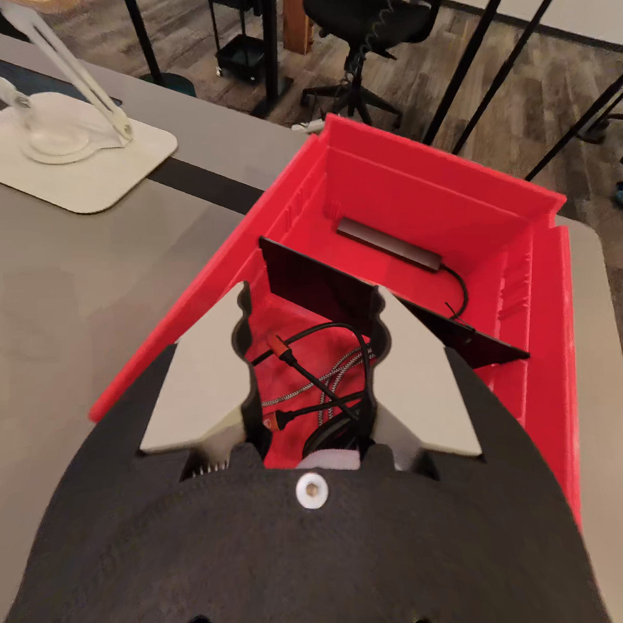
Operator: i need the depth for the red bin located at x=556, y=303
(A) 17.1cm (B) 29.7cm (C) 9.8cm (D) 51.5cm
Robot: (A) 17.1cm
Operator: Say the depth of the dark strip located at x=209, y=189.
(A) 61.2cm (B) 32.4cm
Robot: (B) 32.4cm
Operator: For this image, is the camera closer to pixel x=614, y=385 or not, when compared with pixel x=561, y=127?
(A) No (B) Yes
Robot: (B) Yes
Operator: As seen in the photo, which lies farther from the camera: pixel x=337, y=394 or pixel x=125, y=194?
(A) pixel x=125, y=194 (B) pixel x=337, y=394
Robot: (A) pixel x=125, y=194
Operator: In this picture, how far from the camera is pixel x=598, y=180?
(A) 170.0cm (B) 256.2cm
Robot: (A) 170.0cm
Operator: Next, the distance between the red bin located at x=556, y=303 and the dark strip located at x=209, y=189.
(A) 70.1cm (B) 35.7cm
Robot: (B) 35.7cm
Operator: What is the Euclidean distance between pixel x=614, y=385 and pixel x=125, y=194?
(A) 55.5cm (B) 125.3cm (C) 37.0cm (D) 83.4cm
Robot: (A) 55.5cm
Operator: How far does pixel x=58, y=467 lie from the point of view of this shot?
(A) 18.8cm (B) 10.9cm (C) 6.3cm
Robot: (A) 18.8cm
